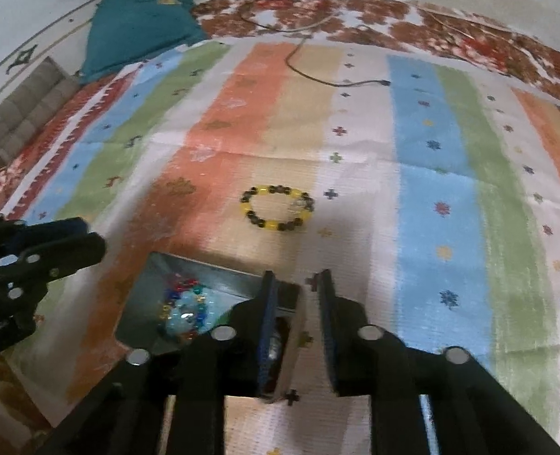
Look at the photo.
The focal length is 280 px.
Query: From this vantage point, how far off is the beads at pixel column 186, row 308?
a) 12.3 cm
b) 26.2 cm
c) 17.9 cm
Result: b)
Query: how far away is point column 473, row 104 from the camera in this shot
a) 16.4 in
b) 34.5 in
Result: a)
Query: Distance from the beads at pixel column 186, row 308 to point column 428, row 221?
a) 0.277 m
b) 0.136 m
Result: a)
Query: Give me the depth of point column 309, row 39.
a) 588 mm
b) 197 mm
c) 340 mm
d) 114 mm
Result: a)
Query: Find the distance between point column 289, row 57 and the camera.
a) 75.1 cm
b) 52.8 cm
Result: b)
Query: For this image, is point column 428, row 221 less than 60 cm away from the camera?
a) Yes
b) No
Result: a)
